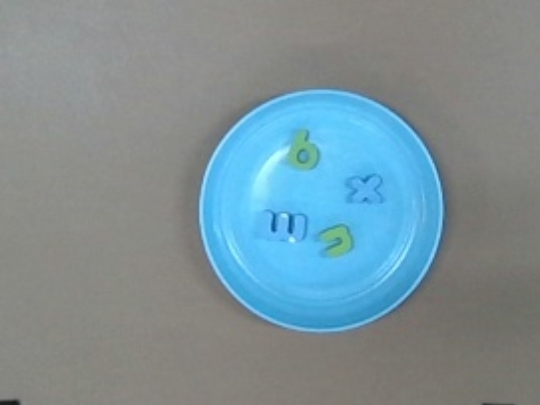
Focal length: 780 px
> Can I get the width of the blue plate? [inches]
approx. 7.8 in
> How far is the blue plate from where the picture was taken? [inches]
approx. 25.6 in
